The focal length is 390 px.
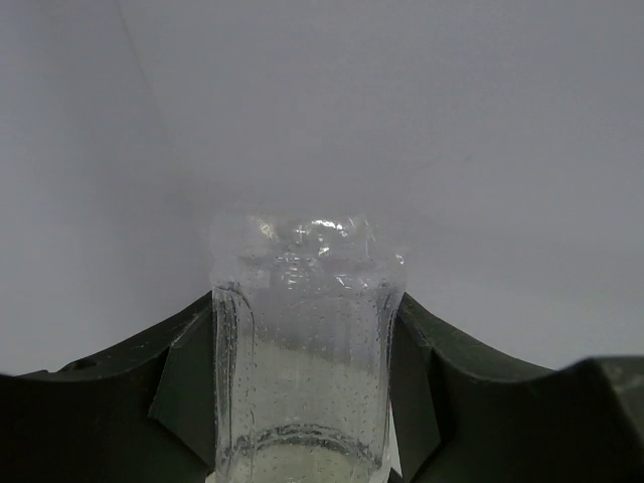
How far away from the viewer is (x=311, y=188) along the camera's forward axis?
42.1 cm

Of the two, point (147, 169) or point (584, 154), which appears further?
point (147, 169)

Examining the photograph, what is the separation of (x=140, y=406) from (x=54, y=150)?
37.4cm

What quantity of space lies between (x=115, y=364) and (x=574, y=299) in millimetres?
430

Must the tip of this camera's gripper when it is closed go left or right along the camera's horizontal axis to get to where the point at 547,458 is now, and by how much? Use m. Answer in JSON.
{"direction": "right", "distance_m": 0.031}

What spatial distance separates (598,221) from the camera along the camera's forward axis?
332mm

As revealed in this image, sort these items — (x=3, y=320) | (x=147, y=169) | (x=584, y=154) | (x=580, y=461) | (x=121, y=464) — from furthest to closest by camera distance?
(x=147, y=169)
(x=3, y=320)
(x=584, y=154)
(x=121, y=464)
(x=580, y=461)

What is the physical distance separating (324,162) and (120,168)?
22.4 centimetres

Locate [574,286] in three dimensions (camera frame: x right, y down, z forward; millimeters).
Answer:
(243, 38, 380)

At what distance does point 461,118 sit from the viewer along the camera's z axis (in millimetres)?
317

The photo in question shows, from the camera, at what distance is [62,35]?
339 millimetres

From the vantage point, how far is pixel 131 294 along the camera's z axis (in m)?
0.47

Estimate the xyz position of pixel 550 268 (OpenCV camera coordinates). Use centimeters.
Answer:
(21.8, 2.0, 37.7)

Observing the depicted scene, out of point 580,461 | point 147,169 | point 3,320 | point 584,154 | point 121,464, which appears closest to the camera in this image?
point 580,461

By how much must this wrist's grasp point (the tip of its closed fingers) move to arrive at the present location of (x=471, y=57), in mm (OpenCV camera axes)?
(114, -155, 137)

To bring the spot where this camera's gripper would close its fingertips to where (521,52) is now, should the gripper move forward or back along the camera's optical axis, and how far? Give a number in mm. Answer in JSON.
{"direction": "forward", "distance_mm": 124}

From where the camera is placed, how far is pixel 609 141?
289 mm

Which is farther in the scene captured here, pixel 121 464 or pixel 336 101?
pixel 336 101

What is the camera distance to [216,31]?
34.3 cm

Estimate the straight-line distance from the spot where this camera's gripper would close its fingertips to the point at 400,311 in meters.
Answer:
0.05

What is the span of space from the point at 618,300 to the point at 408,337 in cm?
37.8

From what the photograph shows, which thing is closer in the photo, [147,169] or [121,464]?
[121,464]

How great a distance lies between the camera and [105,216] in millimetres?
419

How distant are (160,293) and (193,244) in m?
0.08

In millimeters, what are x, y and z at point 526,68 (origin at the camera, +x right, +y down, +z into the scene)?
(144, -127, 279)

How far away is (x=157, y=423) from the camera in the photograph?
0.07 m
